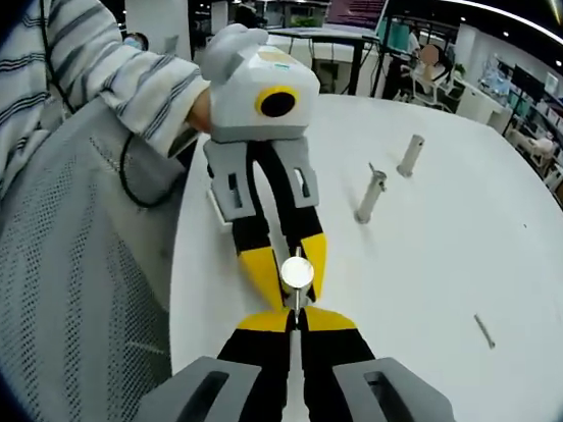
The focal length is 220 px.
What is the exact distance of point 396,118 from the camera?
16.71 inches

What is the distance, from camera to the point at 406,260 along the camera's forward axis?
0.193m

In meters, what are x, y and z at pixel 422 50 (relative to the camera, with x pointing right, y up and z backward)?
(1.353, 1.585, -1.318)

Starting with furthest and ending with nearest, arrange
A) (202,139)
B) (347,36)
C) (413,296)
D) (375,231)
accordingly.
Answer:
(347,36)
(202,139)
(375,231)
(413,296)

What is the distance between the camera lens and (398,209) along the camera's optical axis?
238mm

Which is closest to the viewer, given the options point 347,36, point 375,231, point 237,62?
point 237,62

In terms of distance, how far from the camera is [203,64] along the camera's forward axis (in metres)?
0.115

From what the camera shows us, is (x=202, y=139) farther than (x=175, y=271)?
Yes

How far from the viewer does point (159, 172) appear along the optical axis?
9.53 inches

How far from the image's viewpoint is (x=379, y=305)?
0.164 m

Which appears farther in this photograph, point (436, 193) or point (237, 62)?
point (436, 193)

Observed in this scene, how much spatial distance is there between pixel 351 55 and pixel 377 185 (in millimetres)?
1985

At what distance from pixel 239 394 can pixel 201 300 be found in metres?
0.141

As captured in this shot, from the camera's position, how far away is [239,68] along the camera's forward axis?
10.5 centimetres

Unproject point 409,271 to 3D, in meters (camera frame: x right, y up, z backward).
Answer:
(0.128, -0.061, -0.184)

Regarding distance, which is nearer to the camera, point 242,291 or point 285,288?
point 285,288

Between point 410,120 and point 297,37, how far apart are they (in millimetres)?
357

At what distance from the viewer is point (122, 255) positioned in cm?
17.3

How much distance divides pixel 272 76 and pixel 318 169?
0.185 metres

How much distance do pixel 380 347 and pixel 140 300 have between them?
0.227 m

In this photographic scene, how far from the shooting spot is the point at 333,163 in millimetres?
294

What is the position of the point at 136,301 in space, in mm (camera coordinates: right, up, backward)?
(-144, -88, -164)

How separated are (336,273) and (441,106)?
3.920 m
